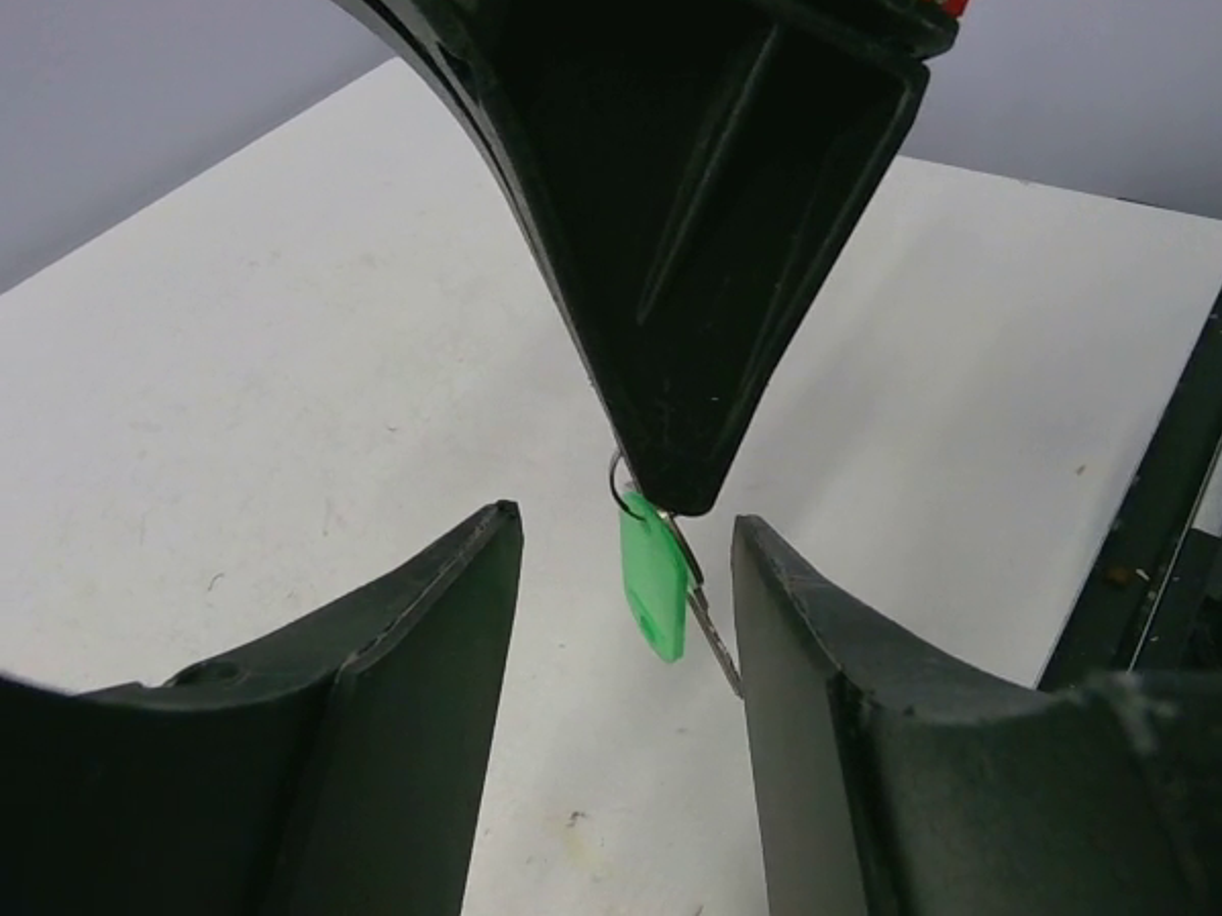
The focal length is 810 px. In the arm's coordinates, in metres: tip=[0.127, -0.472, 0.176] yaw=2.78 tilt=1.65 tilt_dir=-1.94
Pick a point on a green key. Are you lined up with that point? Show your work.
Green key: pixel (655, 568)
Going straight down, the gripper lands at: (634, 575)
Offset right in the image: about 0.005 m
Offset up in the image: about -0.002 m
Image right, in the arm's axes = (cos(yaw), sin(yaw)) = (cos(2.78), sin(2.78)) = (-0.935, 0.354)
Image up, in the arm's axes = (-sin(yaw), cos(yaw)) = (-0.354, -0.935)
Move = offset right * image right + offset up * image up = 0.005 * (-0.935, 0.354) + (-0.002) * (-0.354, -0.935) = (-0.004, 0.004) m
Goal = tip + move = (0.127, -0.472) + (-0.004, 0.004) = (0.123, -0.468) m
Length of the move = sqrt((-0.004)^2 + 0.004^2) = 0.006 m
Lined up (within 0.02 m)? 0.006 < 0.02, so yes
